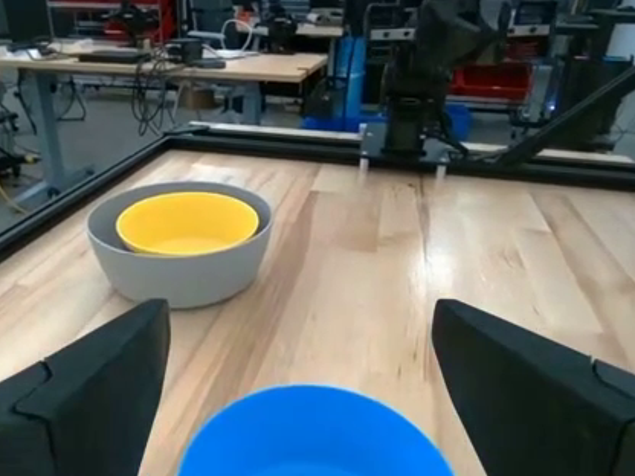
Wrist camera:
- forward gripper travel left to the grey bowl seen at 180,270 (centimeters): 23.9
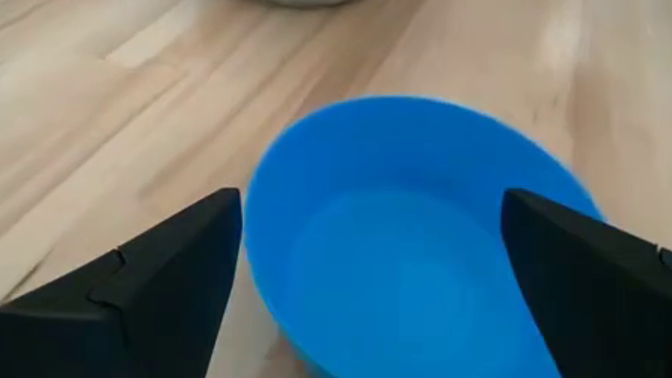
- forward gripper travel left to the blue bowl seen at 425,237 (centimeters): 8.2
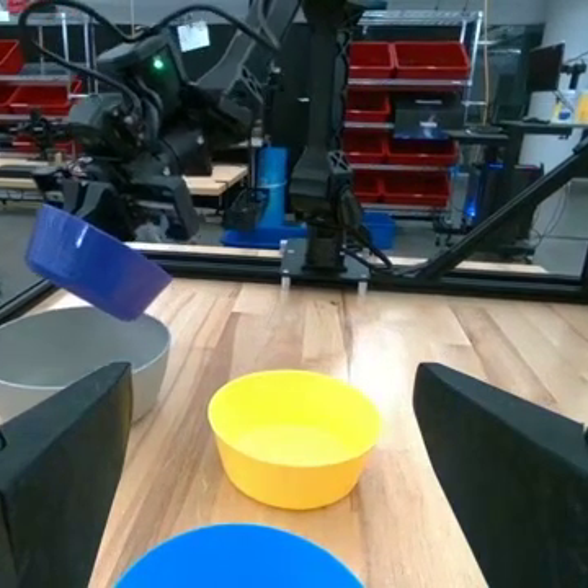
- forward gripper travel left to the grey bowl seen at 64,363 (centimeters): 34.3
